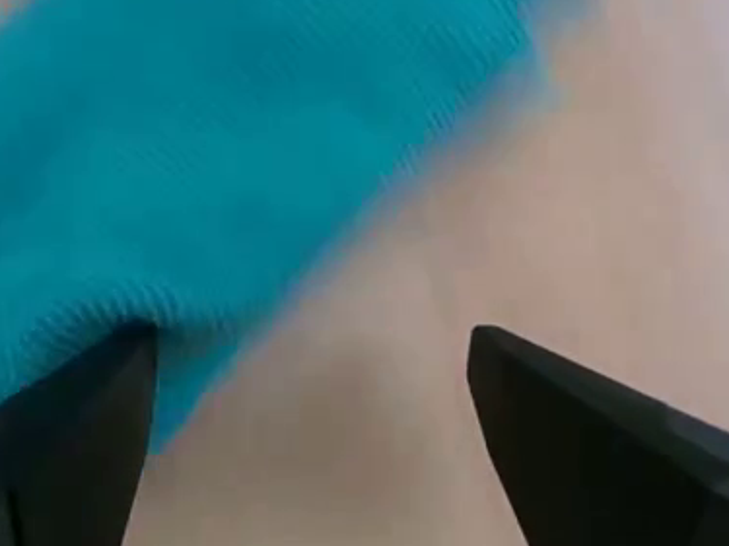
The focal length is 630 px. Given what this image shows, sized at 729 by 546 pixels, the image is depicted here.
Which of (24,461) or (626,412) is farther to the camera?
(626,412)

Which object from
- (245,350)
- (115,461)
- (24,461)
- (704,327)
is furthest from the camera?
(704,327)

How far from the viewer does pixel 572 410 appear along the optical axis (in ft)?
0.274

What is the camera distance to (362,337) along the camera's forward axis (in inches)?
5.71

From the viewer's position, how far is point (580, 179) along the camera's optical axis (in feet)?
0.553

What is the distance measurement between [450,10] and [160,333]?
86 mm

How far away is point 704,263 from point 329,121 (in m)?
0.109

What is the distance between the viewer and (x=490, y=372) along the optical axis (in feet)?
0.340

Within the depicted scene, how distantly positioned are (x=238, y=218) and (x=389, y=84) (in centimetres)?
4.2

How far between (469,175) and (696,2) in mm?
90

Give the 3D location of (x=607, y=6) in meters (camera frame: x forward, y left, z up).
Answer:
(0.179, -0.065, 0.072)

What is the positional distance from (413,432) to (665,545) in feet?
0.257

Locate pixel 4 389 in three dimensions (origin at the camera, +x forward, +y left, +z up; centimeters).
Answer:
(10.1, 6.2, -2.0)

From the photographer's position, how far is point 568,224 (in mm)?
166

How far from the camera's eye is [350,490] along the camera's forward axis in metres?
0.140

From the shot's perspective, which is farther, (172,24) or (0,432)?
(172,24)

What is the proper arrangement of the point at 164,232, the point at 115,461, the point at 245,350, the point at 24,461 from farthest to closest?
the point at 245,350
the point at 164,232
the point at 115,461
the point at 24,461

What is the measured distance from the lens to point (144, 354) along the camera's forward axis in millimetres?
93

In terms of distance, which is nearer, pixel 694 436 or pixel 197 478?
pixel 694 436

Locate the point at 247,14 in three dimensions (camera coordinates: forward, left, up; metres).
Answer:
(0.122, 0.023, 0.051)

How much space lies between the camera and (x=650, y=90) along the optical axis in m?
0.179

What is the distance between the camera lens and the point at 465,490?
0.485ft

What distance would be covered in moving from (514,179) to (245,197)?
0.073 meters
